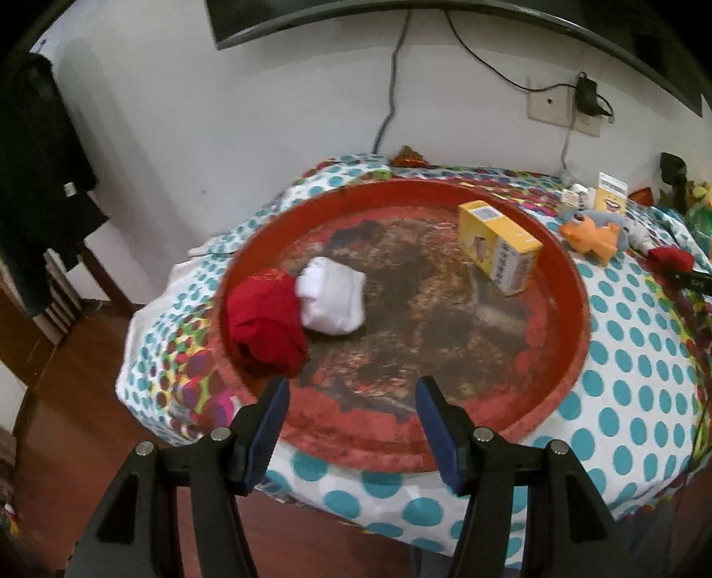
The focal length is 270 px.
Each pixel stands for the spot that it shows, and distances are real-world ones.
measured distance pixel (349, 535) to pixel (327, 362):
27 inches.
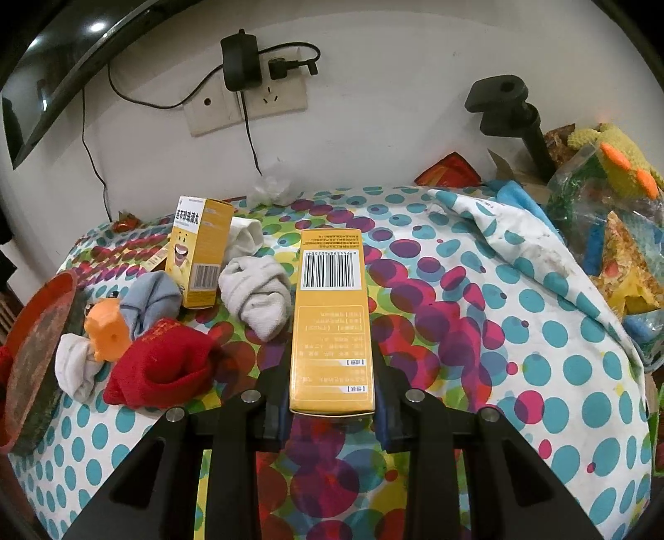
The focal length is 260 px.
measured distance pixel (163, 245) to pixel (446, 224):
14 inches.
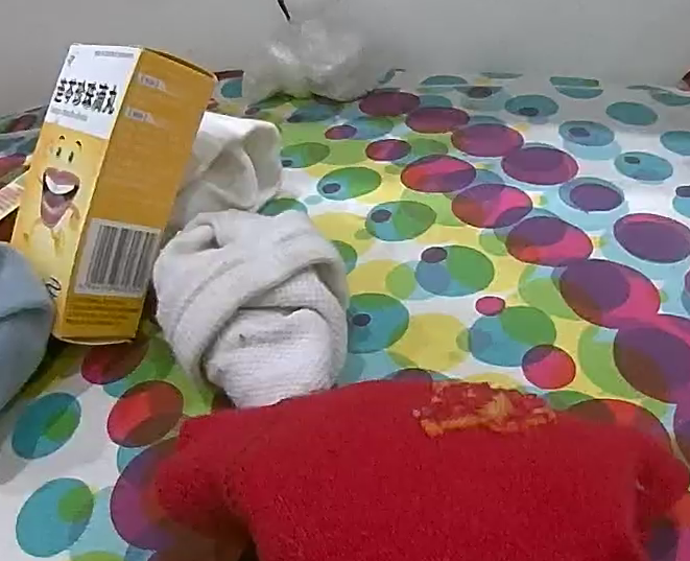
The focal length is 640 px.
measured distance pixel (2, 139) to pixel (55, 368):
10 inches.
